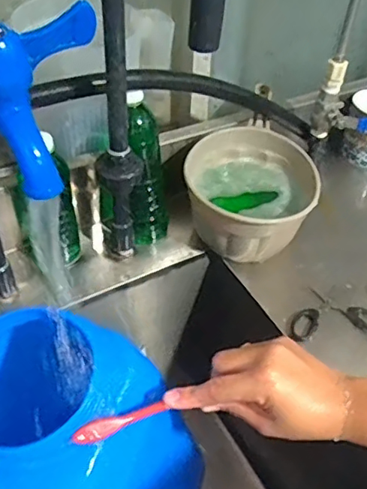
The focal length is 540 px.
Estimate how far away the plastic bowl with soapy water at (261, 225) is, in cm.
73.3
